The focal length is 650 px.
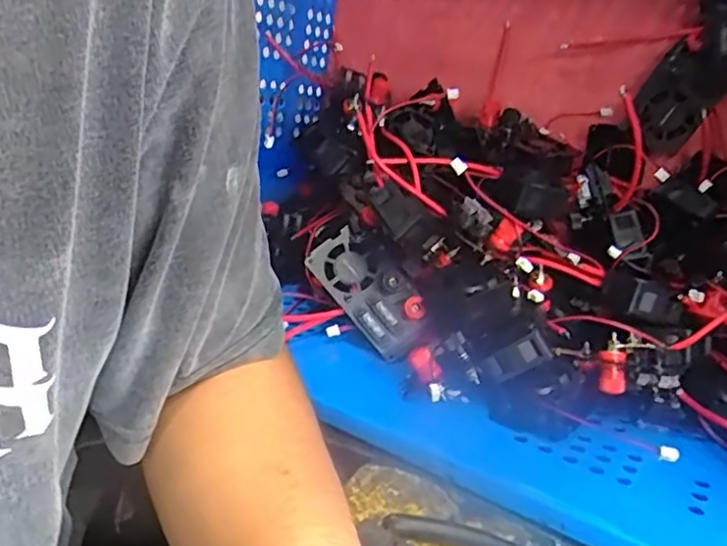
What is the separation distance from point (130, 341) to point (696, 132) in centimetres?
44.8

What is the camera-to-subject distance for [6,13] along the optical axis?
182mm

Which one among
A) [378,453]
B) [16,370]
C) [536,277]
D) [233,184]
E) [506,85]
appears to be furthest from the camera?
[506,85]

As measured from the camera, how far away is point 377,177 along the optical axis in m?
0.481

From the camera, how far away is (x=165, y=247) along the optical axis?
251 mm

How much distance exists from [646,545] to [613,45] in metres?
0.418

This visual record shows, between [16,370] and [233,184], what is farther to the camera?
[233,184]

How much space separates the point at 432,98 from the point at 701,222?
0.810 feet

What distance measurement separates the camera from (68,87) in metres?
0.191

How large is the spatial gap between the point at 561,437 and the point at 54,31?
326mm

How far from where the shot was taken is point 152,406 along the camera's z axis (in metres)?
0.289

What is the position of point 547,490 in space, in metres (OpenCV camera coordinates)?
(0.098, 0.115, 0.345)

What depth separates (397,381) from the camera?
1.385 feet

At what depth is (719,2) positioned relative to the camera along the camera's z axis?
18.86 inches

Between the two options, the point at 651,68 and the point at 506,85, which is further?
the point at 506,85

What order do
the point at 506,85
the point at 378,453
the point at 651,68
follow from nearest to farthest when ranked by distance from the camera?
the point at 378,453 → the point at 651,68 → the point at 506,85

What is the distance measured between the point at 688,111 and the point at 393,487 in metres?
0.377

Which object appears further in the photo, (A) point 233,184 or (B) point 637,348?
(B) point 637,348

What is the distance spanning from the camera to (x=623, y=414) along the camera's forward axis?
41.3 centimetres

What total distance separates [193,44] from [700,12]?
424 millimetres

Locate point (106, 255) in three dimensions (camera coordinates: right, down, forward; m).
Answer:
(-0.092, -0.006, 0.233)

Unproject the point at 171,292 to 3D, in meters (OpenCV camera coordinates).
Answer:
(-0.081, 0.008, 0.273)

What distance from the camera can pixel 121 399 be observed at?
29.2 cm
